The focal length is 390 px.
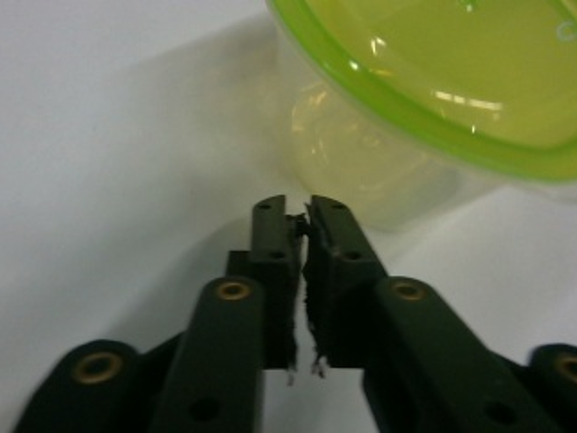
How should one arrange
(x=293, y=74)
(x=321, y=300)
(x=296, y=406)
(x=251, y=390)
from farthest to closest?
1. (x=293, y=74)
2. (x=296, y=406)
3. (x=321, y=300)
4. (x=251, y=390)

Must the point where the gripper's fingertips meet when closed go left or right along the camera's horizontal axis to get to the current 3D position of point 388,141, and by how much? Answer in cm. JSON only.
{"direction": "right", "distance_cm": 3.3}

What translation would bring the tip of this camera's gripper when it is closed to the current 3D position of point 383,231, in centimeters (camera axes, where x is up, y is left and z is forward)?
(0.2, -2.7, 1.0)

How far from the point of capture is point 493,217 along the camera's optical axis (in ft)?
0.48

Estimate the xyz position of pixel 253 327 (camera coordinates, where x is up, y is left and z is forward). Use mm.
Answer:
(-18, 6, 62)

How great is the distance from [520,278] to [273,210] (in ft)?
0.31

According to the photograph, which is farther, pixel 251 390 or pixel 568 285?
pixel 568 285

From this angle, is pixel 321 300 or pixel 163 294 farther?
pixel 163 294

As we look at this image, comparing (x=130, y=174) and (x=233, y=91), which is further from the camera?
(x=233, y=91)

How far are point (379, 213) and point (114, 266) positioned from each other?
8.2 cm

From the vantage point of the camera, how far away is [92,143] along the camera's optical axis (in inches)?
4.90

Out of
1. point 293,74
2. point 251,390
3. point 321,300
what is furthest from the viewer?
point 293,74

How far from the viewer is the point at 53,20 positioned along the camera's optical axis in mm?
144

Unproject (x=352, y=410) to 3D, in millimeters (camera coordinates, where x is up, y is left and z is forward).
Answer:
(-52, -17, 106)

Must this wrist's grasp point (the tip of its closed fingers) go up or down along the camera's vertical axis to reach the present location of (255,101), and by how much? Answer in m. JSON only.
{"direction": "up", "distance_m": 0.050}

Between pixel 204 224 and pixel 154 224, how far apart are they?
0.01 metres

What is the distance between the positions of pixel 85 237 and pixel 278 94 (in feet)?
0.28

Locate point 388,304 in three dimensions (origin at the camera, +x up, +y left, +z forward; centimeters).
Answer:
(-1.5, -1.7, 6.8)

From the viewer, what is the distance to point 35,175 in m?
0.12

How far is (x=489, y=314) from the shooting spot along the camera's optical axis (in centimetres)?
12.9

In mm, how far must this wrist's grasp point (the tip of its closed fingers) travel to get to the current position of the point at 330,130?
47

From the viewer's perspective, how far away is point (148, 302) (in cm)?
10.7

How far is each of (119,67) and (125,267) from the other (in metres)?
0.08

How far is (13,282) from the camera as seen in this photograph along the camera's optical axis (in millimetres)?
101

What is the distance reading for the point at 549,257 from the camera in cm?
14.4

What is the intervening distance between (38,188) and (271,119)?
3.14 inches

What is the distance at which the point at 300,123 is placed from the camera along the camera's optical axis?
13.9cm
